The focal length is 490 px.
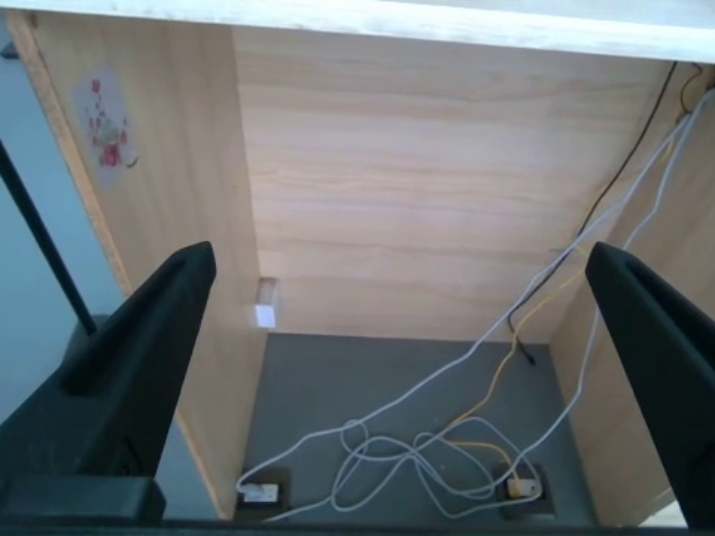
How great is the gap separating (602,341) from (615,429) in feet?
0.58

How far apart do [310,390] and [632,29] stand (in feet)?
3.30

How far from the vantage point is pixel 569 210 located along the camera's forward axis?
1.01 meters

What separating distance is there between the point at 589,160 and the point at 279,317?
744 millimetres

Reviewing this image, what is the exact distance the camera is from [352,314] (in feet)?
4.00

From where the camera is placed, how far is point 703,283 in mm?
793

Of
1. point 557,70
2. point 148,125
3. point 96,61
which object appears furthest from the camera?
point 557,70

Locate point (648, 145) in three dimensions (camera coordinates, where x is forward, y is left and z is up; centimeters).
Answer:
(89.1, -50.8, 21.2)

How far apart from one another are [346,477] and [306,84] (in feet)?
2.48

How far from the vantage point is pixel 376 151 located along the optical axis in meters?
0.92

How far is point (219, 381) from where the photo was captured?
80.9 cm

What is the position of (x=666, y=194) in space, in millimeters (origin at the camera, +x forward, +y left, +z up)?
(885, -537, 126)

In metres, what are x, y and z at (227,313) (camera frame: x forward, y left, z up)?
(0.825, 0.206, -0.077)

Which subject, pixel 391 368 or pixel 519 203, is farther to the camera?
pixel 391 368

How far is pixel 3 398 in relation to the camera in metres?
1.11

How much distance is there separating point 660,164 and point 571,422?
1.958 ft

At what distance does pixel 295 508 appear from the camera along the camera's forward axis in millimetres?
1001

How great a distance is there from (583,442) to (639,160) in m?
0.61

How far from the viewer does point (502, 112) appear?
34.22 inches

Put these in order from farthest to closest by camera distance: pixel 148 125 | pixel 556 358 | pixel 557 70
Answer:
pixel 556 358 > pixel 557 70 > pixel 148 125

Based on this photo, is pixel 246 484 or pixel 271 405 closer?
pixel 246 484

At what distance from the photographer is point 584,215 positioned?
1013mm
